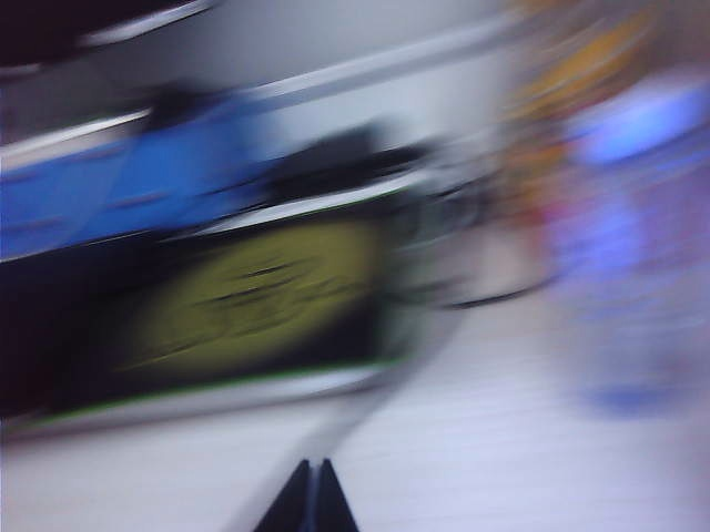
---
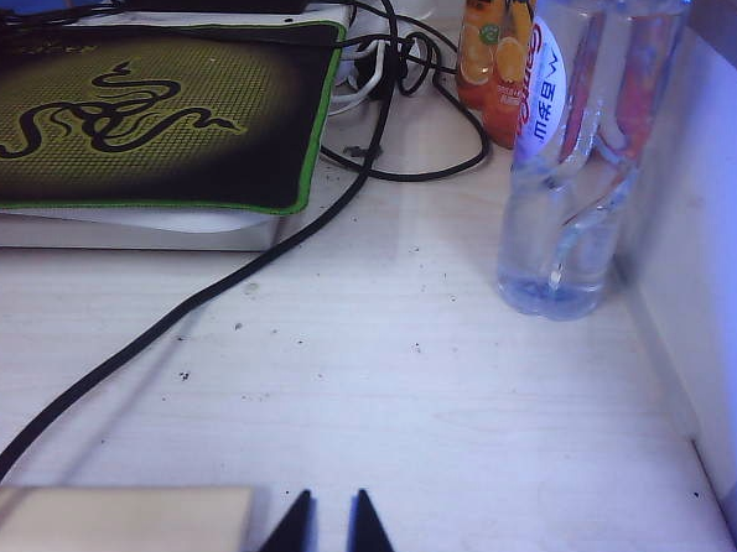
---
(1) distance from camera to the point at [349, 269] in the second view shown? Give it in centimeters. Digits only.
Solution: 33.2
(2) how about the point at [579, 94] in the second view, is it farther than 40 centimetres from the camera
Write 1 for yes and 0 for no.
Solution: 0
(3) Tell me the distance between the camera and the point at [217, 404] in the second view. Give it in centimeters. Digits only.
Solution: 26.4
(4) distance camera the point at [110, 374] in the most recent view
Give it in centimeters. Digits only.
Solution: 27.9
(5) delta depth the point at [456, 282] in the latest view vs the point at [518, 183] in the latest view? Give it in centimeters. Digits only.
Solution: 6.4
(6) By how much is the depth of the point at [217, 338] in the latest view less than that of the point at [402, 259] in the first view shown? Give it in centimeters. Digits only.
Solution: 10.5
